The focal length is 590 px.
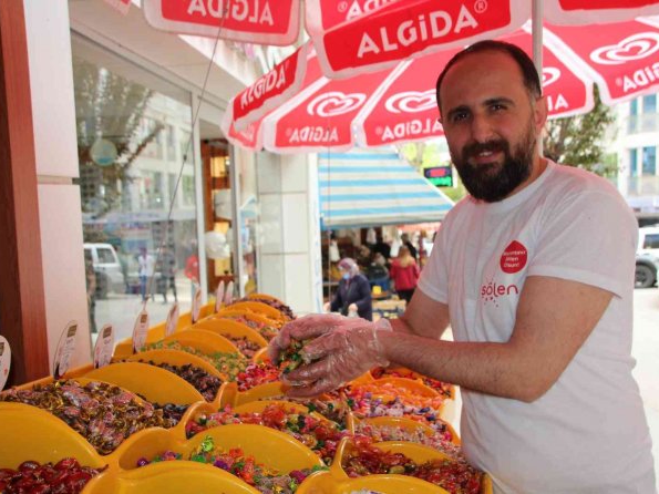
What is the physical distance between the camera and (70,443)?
1.64 metres

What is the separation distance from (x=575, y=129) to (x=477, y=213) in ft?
47.6

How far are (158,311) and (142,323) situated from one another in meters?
3.55

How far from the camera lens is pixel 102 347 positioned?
2530 mm

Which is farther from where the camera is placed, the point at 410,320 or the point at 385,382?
the point at 385,382

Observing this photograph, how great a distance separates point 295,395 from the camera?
1.84 meters

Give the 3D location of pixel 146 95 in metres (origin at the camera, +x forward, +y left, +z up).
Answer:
(5.92, 1.82, 1.50)

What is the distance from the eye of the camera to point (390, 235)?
28.3 meters

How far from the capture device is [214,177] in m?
9.44

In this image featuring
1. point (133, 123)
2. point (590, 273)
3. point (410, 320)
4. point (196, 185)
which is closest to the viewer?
point (590, 273)

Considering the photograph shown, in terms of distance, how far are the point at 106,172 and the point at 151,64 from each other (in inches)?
48.5

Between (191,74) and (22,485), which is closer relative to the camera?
(22,485)

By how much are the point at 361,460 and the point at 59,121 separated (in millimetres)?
2001

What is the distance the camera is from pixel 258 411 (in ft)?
7.44

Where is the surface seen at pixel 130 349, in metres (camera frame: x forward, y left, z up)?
(3.43, 1.15, -0.59)

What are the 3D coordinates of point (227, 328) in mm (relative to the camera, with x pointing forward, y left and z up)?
(3825, 655, -523)

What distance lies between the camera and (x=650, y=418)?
20.6 feet

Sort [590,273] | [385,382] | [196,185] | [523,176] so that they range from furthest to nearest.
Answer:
[196,185] > [385,382] > [523,176] > [590,273]

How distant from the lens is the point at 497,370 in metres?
1.45

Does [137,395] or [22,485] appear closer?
[22,485]

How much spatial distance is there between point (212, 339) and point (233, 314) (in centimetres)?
94

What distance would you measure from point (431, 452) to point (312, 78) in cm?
387

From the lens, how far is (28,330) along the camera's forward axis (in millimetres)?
2293
